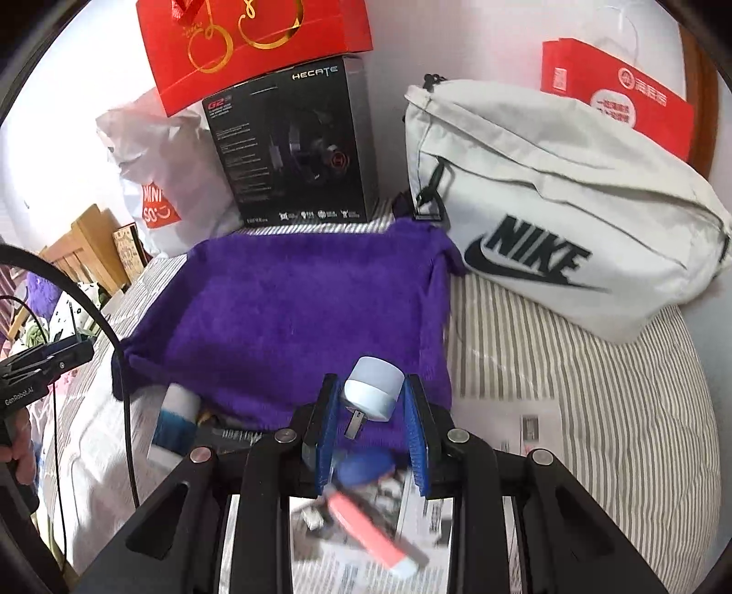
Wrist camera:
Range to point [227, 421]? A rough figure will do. 197 mm
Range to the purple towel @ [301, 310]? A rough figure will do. 279 mm
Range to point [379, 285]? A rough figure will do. 287 mm
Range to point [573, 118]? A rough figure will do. 160 mm
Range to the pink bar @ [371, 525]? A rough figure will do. 140 mm
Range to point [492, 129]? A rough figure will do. 194 mm
